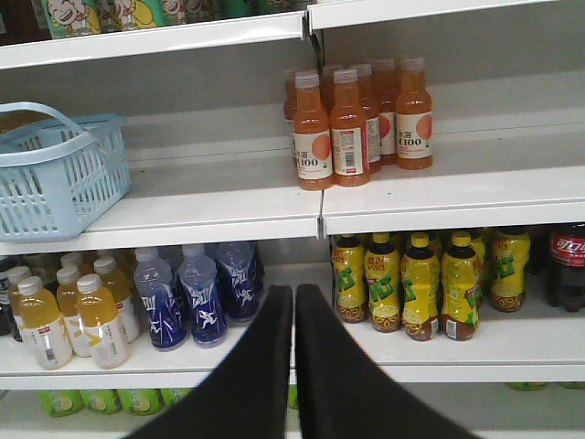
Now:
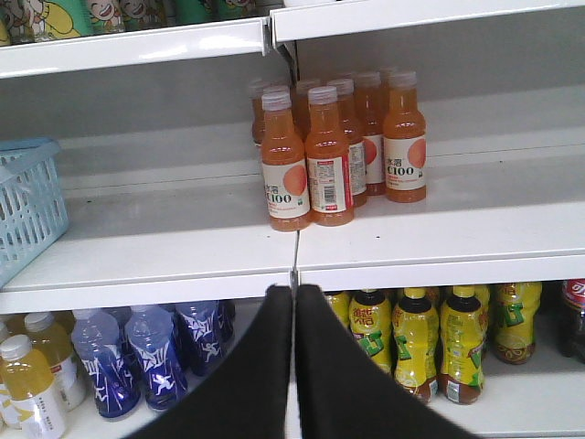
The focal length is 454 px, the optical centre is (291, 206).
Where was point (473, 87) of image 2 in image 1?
[476, 73]
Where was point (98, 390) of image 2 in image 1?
[153, 324]
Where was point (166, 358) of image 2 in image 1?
[211, 298]
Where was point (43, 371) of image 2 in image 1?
[110, 305]
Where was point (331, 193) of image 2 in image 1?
[351, 158]
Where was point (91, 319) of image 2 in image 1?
[151, 262]
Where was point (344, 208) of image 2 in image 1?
[361, 171]
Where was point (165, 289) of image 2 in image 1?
[216, 231]
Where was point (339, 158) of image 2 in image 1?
[358, 129]
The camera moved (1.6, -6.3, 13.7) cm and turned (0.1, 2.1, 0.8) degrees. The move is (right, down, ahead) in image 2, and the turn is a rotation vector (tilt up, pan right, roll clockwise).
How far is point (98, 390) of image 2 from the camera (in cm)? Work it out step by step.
In image 1: (153, 324)
Lens distortion: small
With the camera's turn undone = (153, 324) rotated by (-0.1, -2.1, -0.8) degrees = (136, 328)
Parallax in y = 328 - 390 = -62 px
Pixels from centre = 328 - 206 = 122 px
Depth = (focal length · move down - pixels from centre · move ahead) / parallax = (454 · (-6.3) - 122 · 13.7) / (-62) = (-2860.2 - 1671.4) / (-62) = -4531.6 / (-62) = 73.1 cm
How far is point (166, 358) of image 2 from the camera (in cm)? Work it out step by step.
In image 1: (211, 298)
Lens distortion: small
With the camera's turn undone = (211, 298) rotated by (-0.1, -2.1, -0.8) degrees = (195, 301)
Parallax in y = 301 - 358 = -57 px
Pixels from centre = 301 - 206 = 95 px
Depth = (focal length · move down - pixels from centre · move ahead) / parallax = (454 · (-6.3) - 95 · 13.7) / (-57) = (-2860.2 - 1301.5) / (-57) = -4161.7 / (-57) = 73.0 cm
